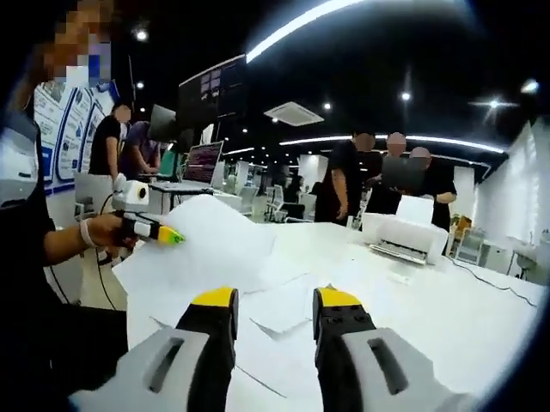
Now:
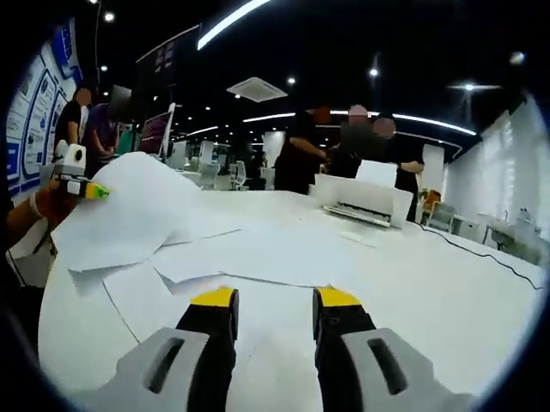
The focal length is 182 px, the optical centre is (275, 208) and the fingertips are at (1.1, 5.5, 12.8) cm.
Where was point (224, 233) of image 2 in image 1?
[295, 278]
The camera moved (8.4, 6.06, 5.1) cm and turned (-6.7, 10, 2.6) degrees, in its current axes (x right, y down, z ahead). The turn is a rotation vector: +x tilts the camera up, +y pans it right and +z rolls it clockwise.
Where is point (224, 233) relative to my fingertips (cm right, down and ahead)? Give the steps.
Same point in image 1: (295, 278)
Lens distortion: too large to triangulate
Depth by eye ≈ 34.8 cm
Right of the camera ≈ -10.0 cm
Down from the camera ≈ 5.0 cm
Offset = (right, down, depth) − fingertips = (-10.0, 5.0, 34.8) − (1.1, 5.5, 12.8) = (-11.1, -0.5, 22.0) cm
If I closed now, would that point be between the fingertips? no
